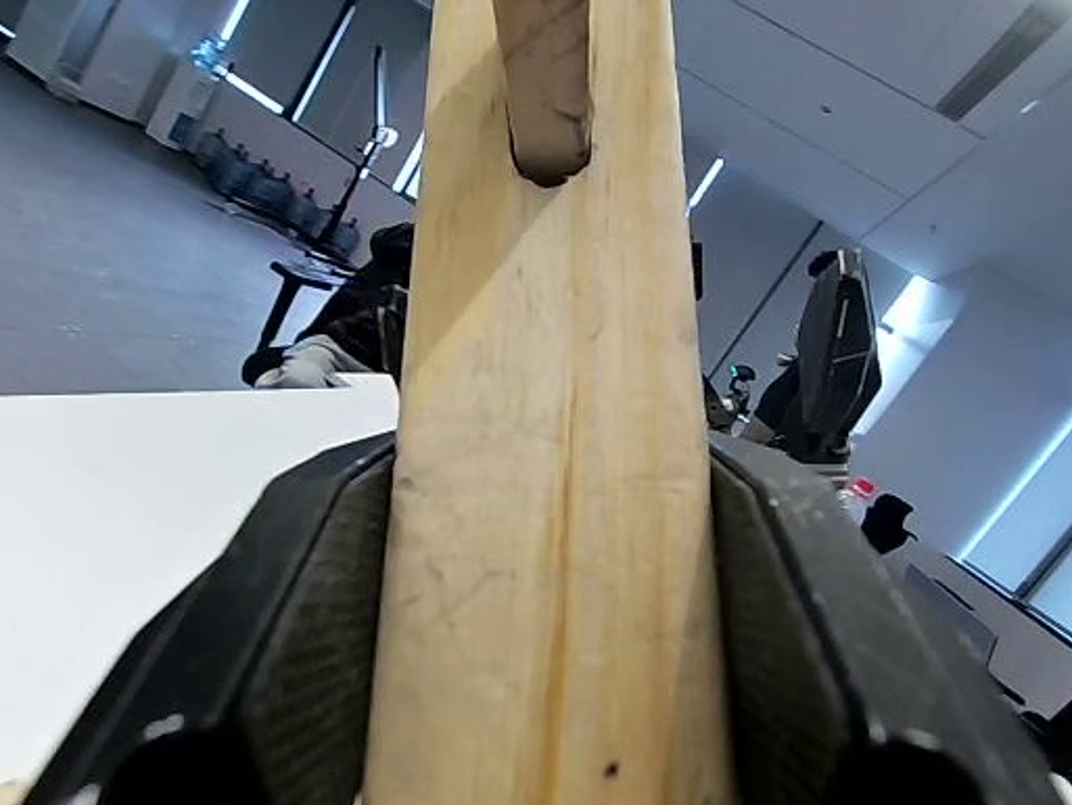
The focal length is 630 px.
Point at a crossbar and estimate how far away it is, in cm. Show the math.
Location: (533, 32)
Opposite edges: (497, 35), (587, 34)
Apparent size = √((587 - 497)² + (35 - 34)²) = 90 px
Real size ≈ 1.1 cm
Depth = focal length · real size / apparent size = 630 · 1.1 / 90 = 7.7 cm
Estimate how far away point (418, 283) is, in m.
0.088
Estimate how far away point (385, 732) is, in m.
0.068
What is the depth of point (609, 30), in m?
0.102
